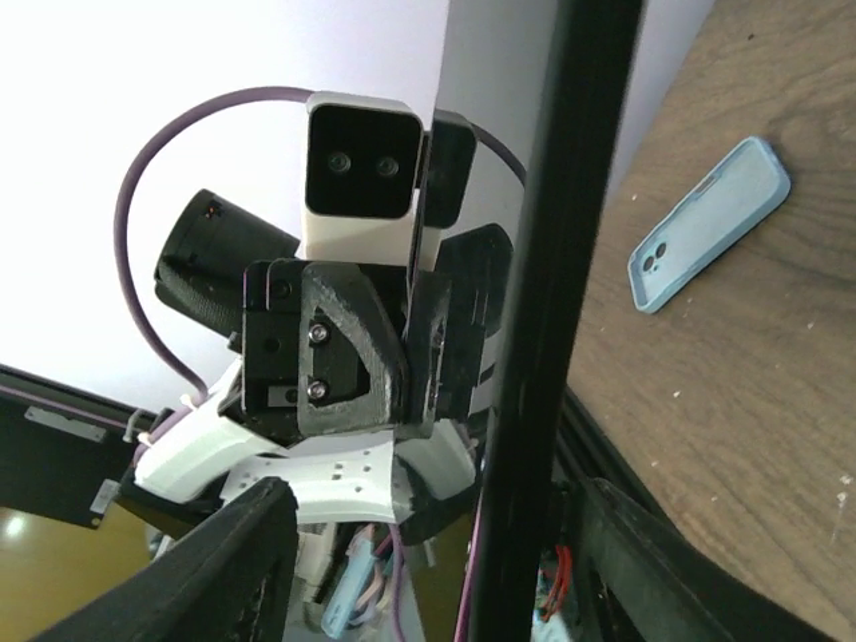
Input: my fingertips and the light blue case located at <746, 186>: how far apart, in cm?
Output: 40.7cm.
